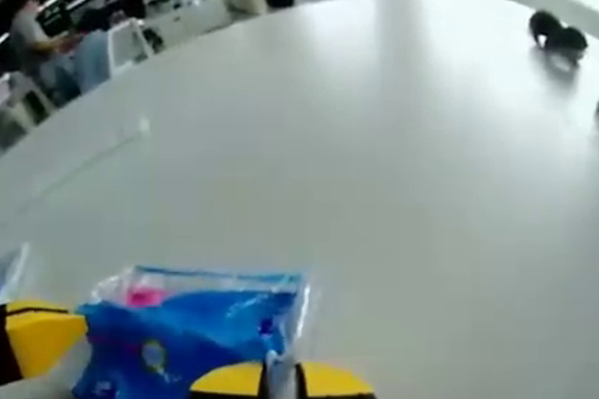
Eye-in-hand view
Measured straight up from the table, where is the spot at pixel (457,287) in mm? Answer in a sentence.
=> Its height is 0mm.
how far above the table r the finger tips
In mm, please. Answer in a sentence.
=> I'd estimate 19mm.
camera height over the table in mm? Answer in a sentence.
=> It's 152mm up.
